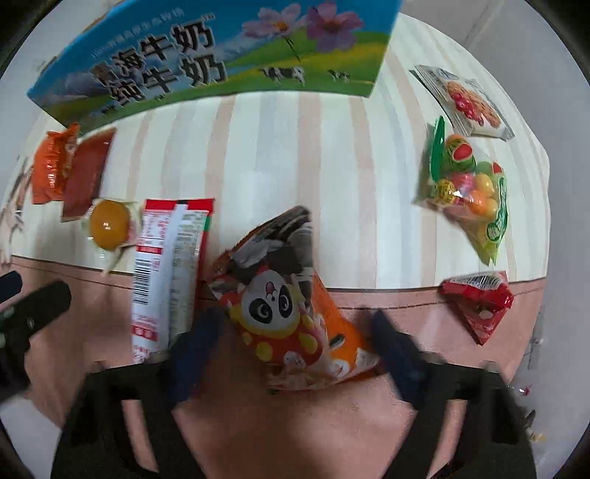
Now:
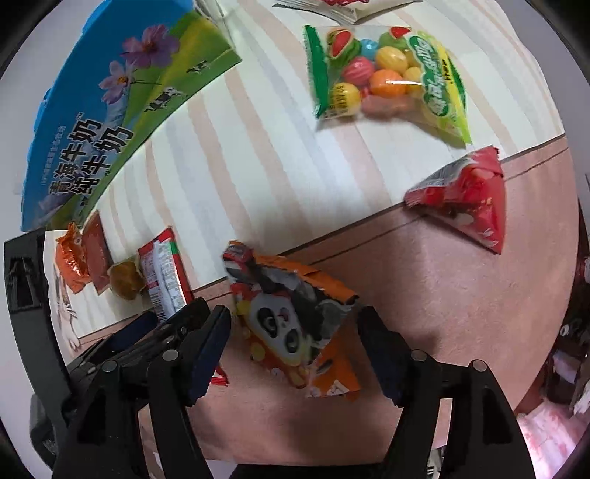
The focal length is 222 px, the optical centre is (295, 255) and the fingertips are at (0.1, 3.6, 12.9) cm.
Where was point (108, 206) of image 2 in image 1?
[135, 133]
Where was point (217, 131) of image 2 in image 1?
[325, 145]
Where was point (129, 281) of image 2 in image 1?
[116, 229]
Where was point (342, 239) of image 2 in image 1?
[389, 298]
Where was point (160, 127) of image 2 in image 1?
[253, 95]
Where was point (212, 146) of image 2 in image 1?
[311, 157]
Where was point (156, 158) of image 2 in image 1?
[232, 123]
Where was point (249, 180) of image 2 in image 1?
[338, 213]
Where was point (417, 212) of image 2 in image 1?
[446, 298]
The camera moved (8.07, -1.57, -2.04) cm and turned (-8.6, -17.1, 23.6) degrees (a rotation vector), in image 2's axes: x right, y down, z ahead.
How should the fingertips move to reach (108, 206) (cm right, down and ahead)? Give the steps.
Same point in image 1: (135, 133)
Lens distortion: too large to triangulate
Estimated depth ≈ 18.5 cm
Right of the camera ≈ -21.7 cm
Down from the camera ≈ -5.7 cm
Offset = (right, down, depth) - fingertips = (-21.7, -5.7, 18.5) - (0.1, 3.6, 12.9) = (-21.8, -9.3, 5.6) cm
Is that point where the fingertips would close? no
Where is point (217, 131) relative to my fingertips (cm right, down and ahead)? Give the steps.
Same point in image 1: (325, 145)
Lens distortion: too large to triangulate
Estimated depth ≈ 13.7 cm
Right of the camera ≈ -5.7 cm
Down from the camera ≈ -9.1 cm
Offset = (right, down, depth) - fingertips = (-5.7, -9.1, 13.7) - (0.1, 3.6, 12.9) = (-5.8, -12.7, 0.8) cm
Is that point where the fingertips would close? no
